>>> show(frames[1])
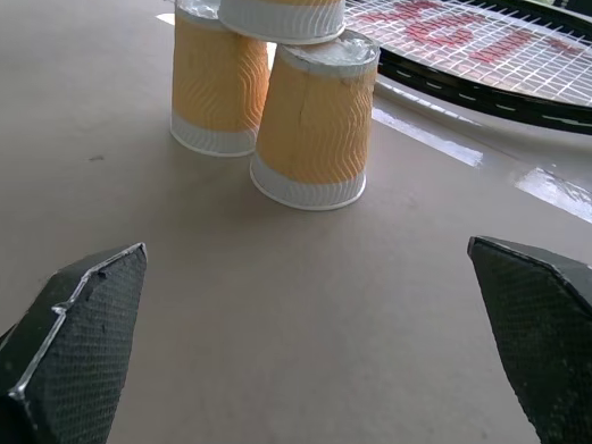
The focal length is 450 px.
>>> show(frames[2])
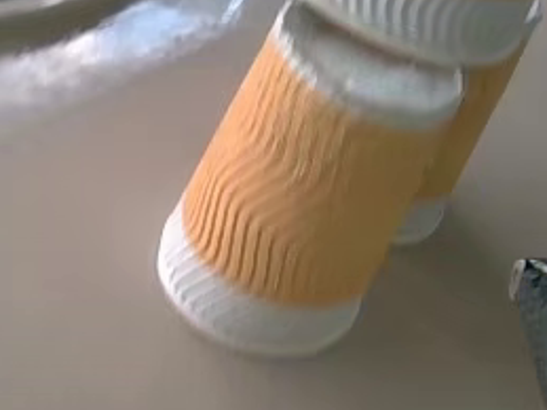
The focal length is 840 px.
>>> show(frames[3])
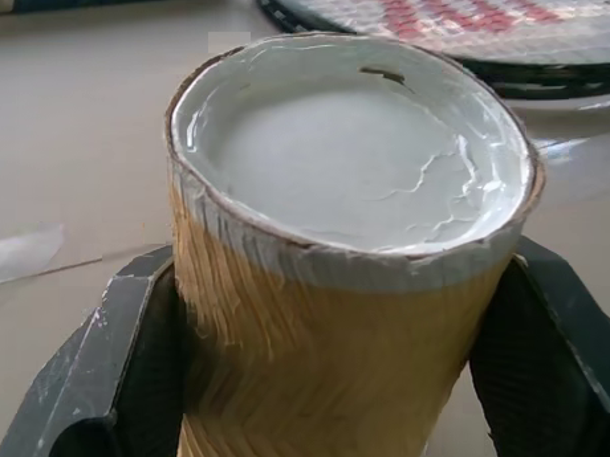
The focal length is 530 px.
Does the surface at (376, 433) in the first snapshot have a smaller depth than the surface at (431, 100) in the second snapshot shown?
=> Yes
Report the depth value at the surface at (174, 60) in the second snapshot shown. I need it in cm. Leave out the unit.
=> 35
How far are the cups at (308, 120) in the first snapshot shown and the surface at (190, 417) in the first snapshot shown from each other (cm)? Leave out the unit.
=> 15
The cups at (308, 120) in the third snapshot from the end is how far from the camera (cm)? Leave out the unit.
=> 23
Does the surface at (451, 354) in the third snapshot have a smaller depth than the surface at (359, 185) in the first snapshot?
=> Yes
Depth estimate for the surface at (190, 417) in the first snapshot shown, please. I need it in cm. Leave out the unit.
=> 17
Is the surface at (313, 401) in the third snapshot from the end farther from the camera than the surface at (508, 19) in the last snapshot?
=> No
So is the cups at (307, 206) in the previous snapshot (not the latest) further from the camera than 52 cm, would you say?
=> No
